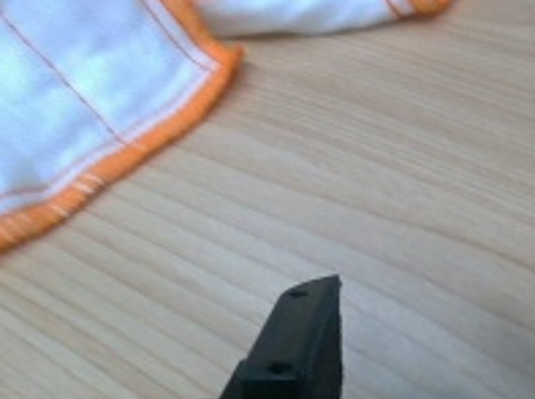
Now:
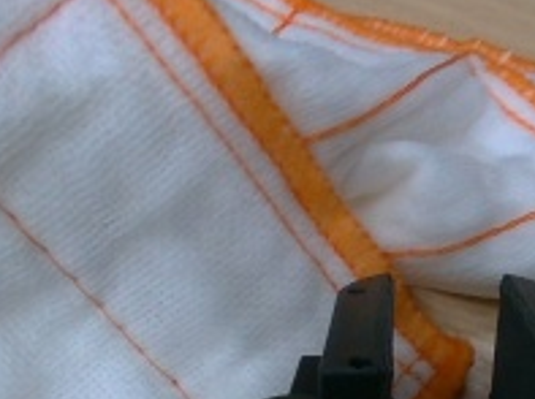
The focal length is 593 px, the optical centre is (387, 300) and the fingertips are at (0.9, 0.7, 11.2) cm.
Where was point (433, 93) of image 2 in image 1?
out of view
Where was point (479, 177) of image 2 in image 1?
out of view
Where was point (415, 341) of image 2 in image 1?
[208, 52]
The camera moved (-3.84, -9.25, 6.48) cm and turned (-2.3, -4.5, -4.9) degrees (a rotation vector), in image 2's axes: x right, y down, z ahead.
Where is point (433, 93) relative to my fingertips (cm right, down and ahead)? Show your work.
In image 1: out of view, so can't triangulate
Depth ≈ 12.9 cm
Right of the camera = (x - centre x) × depth / focal length = (433 - 387) × 12.9 / 593 = 1.0 cm
Down from the camera = (y - centre y) × depth / focal length = (93 - 300) × 12.9 / 593 = -4.5 cm
From the fingertips = (right, down, depth) - fingertips = (1.0, -4.5, 12.9) - (0.9, 0.7, 11.2) = (0.1, -5.2, 1.7) cm
Between the fingers? no
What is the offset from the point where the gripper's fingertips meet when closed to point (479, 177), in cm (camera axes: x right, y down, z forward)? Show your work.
In image 1: out of view, so can't triangulate
Depth ≈ 12.4 cm
Right of the camera = (x - centre x) × depth / focal length = (479 - 387) × 12.4 / 593 = 1.9 cm
Down from the camera = (y - centre y) × depth / focal length = (177 - 300) × 12.4 / 593 = -2.6 cm
From the fingertips = (right, down, depth) - fingertips = (1.9, -2.6, 12.4) - (0.9, 0.7, 11.2) = (1.0, -3.3, 1.2) cm
Between the fingers? no
